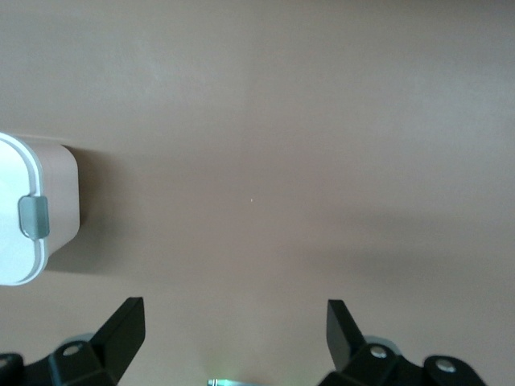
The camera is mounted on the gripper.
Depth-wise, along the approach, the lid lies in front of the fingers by 271 mm.
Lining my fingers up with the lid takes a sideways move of 313 mm to the left.
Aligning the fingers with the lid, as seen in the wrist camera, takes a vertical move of 13 mm up.
